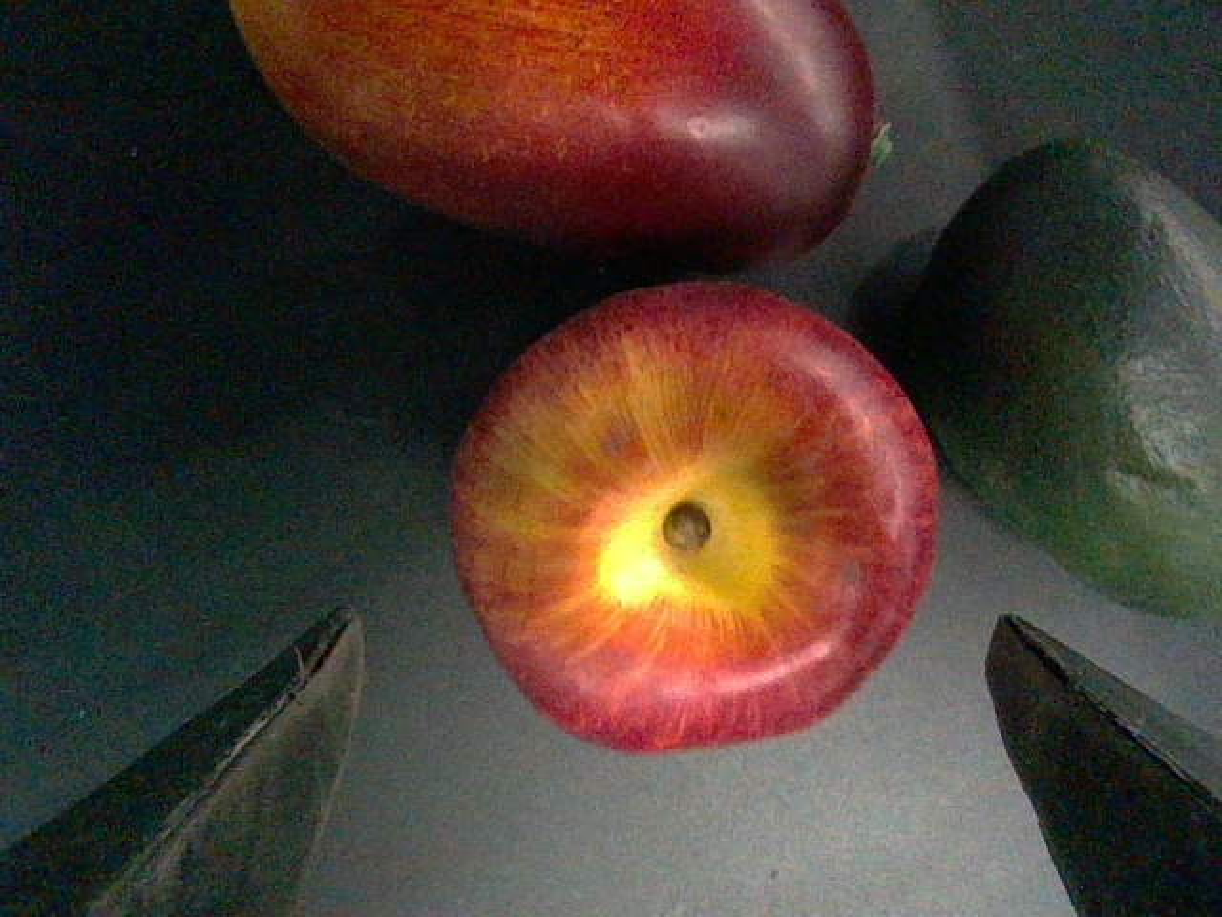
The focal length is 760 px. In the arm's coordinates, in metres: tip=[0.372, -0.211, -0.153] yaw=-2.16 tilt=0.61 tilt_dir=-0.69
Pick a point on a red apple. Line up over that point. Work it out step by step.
Red apple: at (692, 512)
Where the gripper would land: (670, 638)
Offset right in the image: about 0.002 m
Offset up in the image: about 0.016 m
Image right, in the arm's axes = (cos(yaw), sin(yaw)) = (cos(-2.16), sin(-2.16)) = (-0.556, -0.831)
Image up, in the arm's axes = (-sin(yaw), cos(yaw)) = (0.831, -0.556)
Move = offset right * image right + offset up * image up = 0.002 * (-0.556, -0.831) + 0.016 * (0.831, -0.556) = (0.012, -0.011) m
New position = tip + move = (0.372, -0.211) + (0.012, -0.011) = (0.384, -0.222) m
Distance to move = sqrt(0.012^2 + (-0.011)^2) = 0.016 m
Lined up already (within 0.02 m)? 0.016 < 0.02, so yes
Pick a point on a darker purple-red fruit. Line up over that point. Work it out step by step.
Darker purple-red fruit: at (575, 106)
Where the gripper would land: (670, 638)
Offset right in the image: about -0.014 m
Offset up in the image: about 0.069 m
Image right, in the arm's axes = (cos(yaw), sin(yaw)) = (cos(-2.16), sin(-2.16)) = (-0.556, -0.831)
Image up, in the arm's axes = (-sin(yaw), cos(yaw)) = (0.831, -0.556)
Move = offset right * image right + offset up * image up = -0.014 * (-0.556, -0.831) + 0.069 * (0.831, -0.556) = (0.065, -0.027) m
New position = tip + move = (0.372, -0.211) + (0.065, -0.027) = (0.437, -0.238) m
Distance to move = sqrt(0.065^2 + (-0.027)^2) = 0.070 m
Lined up already (within 0.02 m)? 0.070 >= 0.02, so no
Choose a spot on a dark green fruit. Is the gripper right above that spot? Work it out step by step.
Dark green fruit: at (1089, 365)
Where the gripper would land: (670, 638)
Offset right in the image: about 0.067 m
Offset up in the image: about 0.040 m
Image right, in the arm's axes = (cos(yaw), sin(yaw)) = (cos(-2.16), sin(-2.16)) = (-0.556, -0.831)
Image up, in the arm's axes = (-sin(yaw), cos(yaw)) = (0.831, -0.556)
Move = offset right * image right + offset up * image up = 0.067 * (-0.556, -0.831) + 0.040 * (0.831, -0.556) = (-0.004, -0.078) m
New position = tip + move = (0.372, -0.211) + (-0.004, -0.078) = (0.368, -0.289) m
Distance to move = sqrt((-0.004)^2 + (-0.078)^2) = 0.078 m
Lined up (within 0.02 m)? 0.078 >= 0.02, so no
